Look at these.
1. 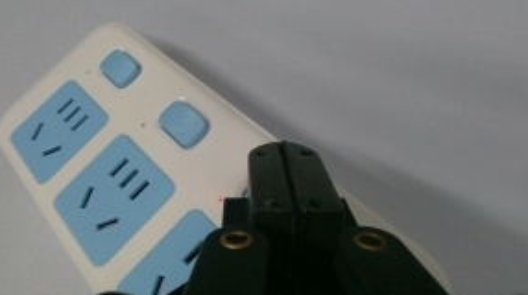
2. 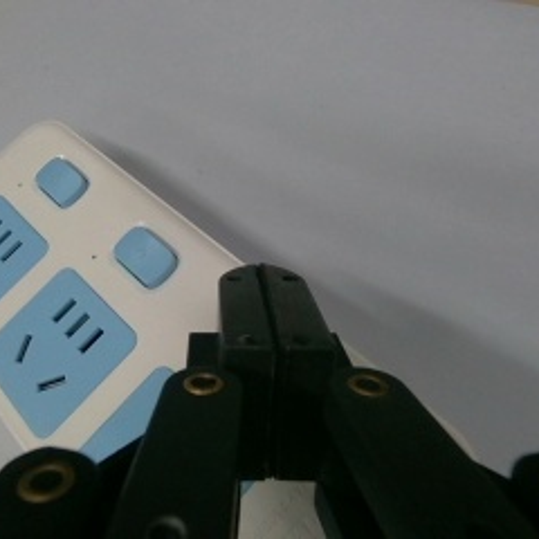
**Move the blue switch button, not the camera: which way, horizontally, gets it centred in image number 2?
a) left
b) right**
b)

